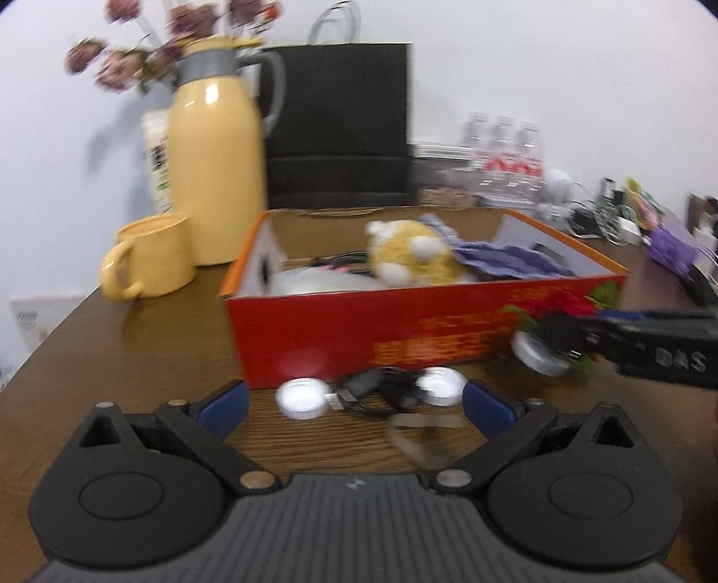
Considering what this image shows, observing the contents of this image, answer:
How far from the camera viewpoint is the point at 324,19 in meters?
0.47

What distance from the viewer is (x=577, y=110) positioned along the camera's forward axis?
0.57 meters

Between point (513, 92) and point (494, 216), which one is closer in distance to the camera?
point (494, 216)

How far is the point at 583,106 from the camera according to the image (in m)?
0.57

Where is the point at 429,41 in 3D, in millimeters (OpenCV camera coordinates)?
(144, -512, 510)

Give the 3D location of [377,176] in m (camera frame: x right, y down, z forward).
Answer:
(0.033, -0.203, 0.526)

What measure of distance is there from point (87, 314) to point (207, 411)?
33.4cm

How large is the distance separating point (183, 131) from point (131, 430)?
1.291 ft

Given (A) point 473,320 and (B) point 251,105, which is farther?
(B) point 251,105

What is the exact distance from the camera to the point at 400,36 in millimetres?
503

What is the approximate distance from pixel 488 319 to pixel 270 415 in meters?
0.15

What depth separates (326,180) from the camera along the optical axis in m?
0.53

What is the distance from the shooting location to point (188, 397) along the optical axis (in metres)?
0.20

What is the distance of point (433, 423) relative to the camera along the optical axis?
18.7 centimetres

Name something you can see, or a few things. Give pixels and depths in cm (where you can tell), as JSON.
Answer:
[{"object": "black cable", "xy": [377, 390]}, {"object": "grey strap", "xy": [426, 421], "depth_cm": 18.8}]

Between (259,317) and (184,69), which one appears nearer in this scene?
(259,317)

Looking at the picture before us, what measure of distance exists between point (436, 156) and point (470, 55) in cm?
30.3

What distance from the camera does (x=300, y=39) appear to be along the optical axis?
49.3 cm
